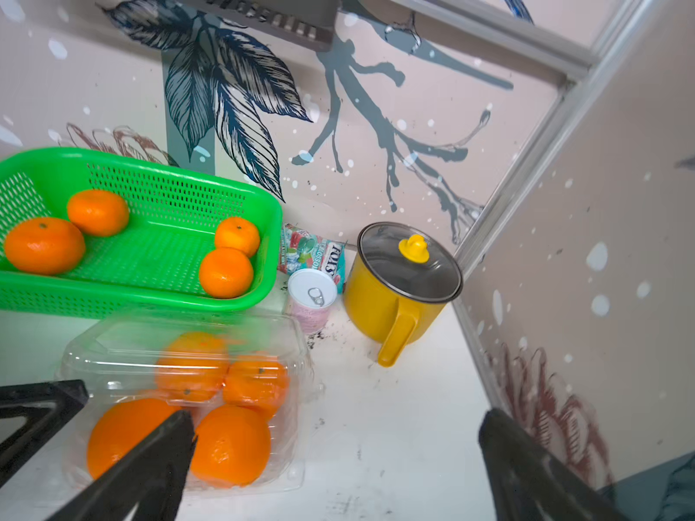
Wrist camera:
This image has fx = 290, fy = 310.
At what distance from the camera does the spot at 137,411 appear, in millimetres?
Estimated at 256mm.
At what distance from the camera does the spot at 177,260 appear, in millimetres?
Estimated at 468mm.
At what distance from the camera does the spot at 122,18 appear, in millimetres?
Estimated at 420mm.
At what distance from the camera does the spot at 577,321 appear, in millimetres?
Estimated at 420mm.
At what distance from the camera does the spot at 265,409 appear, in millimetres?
Estimated at 315mm.
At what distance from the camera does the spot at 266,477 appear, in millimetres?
Estimated at 311mm.
